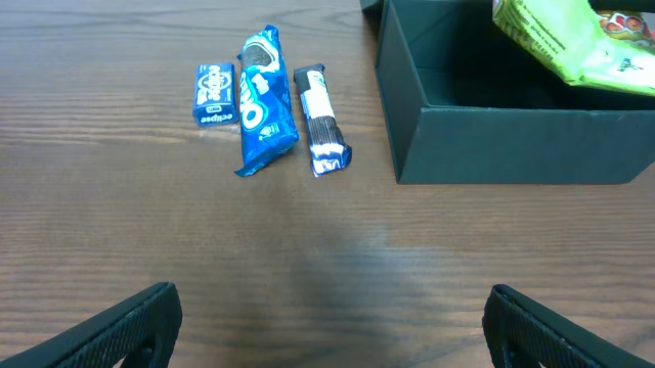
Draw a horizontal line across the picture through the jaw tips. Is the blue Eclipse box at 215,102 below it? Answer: No.
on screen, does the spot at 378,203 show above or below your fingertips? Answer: Above.
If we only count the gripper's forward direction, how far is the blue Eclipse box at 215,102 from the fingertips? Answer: 23.6 cm.
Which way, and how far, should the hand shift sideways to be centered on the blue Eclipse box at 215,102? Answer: Left: 10.6 cm.
